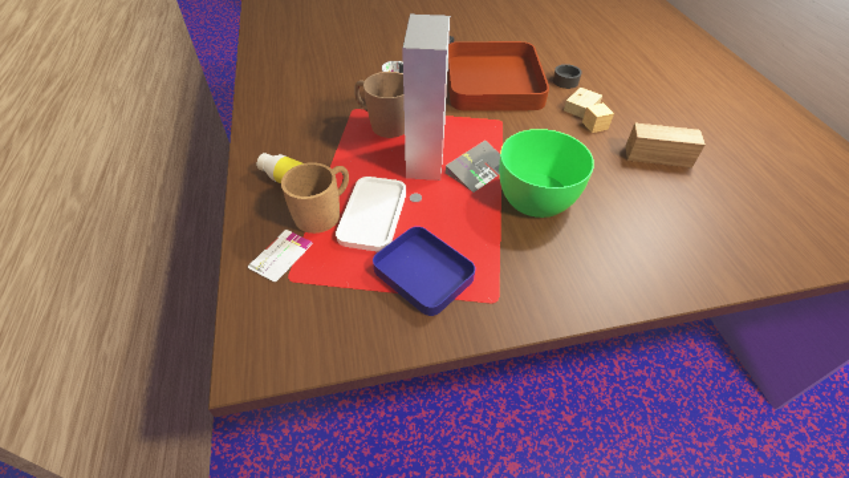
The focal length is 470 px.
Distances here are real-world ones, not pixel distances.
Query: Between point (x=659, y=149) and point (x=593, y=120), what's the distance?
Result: ~13.3 cm
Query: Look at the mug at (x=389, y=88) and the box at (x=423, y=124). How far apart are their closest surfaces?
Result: ~1.9 cm
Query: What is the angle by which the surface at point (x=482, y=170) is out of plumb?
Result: ~75 degrees
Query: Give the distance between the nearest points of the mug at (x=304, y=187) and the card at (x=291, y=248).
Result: ~1.1 cm
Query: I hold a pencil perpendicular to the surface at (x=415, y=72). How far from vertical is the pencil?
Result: ~90 degrees
